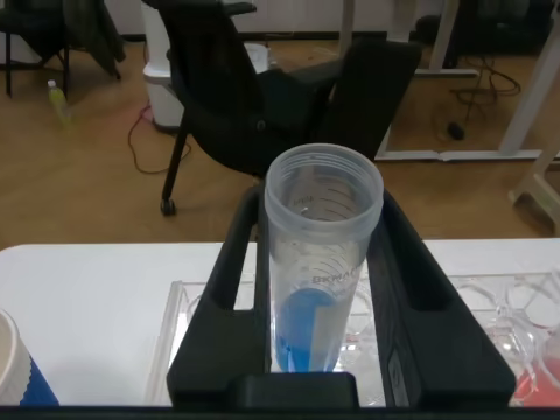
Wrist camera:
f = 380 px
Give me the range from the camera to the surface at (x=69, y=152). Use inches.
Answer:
67.5 inches
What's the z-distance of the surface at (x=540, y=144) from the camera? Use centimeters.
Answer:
177.0 centimeters
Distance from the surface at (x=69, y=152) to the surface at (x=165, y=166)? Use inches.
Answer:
18.8 inches
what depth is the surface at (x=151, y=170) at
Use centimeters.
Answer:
161.0 centimeters
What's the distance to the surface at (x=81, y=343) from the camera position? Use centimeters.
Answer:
26.3 centimeters
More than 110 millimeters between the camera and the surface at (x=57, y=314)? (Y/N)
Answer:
Y
